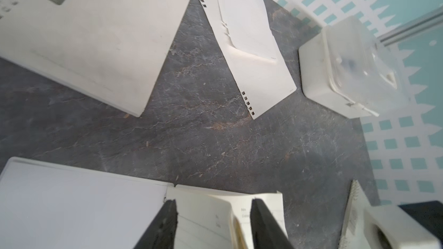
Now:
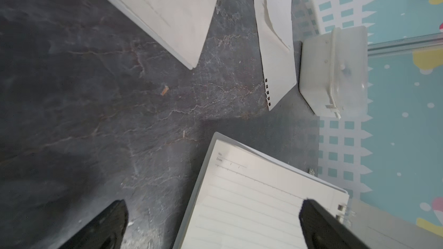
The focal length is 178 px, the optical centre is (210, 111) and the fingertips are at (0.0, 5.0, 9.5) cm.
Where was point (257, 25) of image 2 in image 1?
[222, 51]
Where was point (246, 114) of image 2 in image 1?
[220, 125]
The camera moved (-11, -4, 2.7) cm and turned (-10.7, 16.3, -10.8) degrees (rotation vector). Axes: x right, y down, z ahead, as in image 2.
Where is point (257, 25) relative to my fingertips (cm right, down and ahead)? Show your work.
In image 1: (222, 51)
Lens distortion: small
With the camera's turn undone = (222, 51) rotated by (10.7, -16.3, 10.8) degrees = (185, 9)
Parallax in x = 185 - 257 = -72 px
Pixels from centre = 185 - 210 = -25 px
Depth = (focal length · move right - pixels from centre · move ahead) / parallax = (178 · (-11) - (-25) · 2.7) / (-72) = (-1958 - (-67.5)) / (-72) = -1890.5 / (-72) = 26.3 cm
Right of the camera ≈ 6.9 cm
Down from the camera ≈ -11.9 cm
From the fingertips = (right, down, depth) - fingertips = (6.9, -11.9, 26.3) - (0.0, 5.0, 9.5) = (6.9, -16.9, 16.8) cm
Between the fingers? no
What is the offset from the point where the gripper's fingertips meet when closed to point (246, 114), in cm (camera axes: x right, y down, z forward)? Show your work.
In image 1: (220, 125)
Lens distortion: small
With the camera's turn undone = (220, 125) rotated by (10.7, -16.3, 10.8) degrees = (169, 88)
Parallax in x = 169 - 246 = -77 px
Pixels from centre = 169 - 210 = -41 px
Depth = (focal length · move right - pixels from centre · move ahead) / parallax = (178 · (-11) - (-41) · 2.7) / (-77) = (-1958 - (-110.7)) / (-77) = -1847.3 / (-77) = 24.0 cm
Right of the camera = (x - centre x) · depth / focal length = (246 - 210) · 24.0 / 178 = 4.9 cm
Down from the camera = (y - centre y) · depth / focal length = (114 - 111) · 24.0 / 178 = 0.4 cm
From the fingertips = (right, down, depth) - fingertips = (4.9, 0.4, 24.0) - (0.0, 5.0, 9.5) = (4.9, -4.6, 14.5) cm
Between the fingers? no
